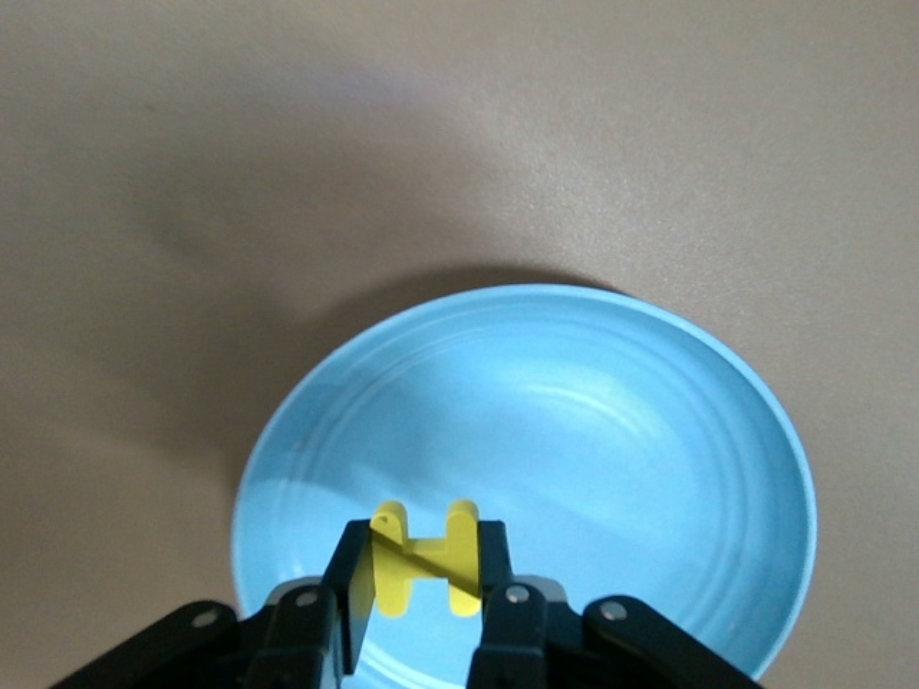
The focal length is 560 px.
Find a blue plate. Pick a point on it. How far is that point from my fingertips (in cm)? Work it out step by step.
Where the fingertips would meet: pixel (426, 549), depth ≈ 16.4 cm
Blue plate: pixel (639, 462), depth ≈ 19.9 cm
Forward = object depth − fingertip depth = 19.9 − 16.4 = 3.5 cm
Right of the fingertips ≈ 7.4 cm
Down from the fingertips ≈ -1.8 cm
Total distance = √(forward² + right² + down²) = √(3.5² + 7.4² + (-1.8)²) = 8.4 cm
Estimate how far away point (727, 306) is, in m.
0.188
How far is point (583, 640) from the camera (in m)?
0.108
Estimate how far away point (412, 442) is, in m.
0.194
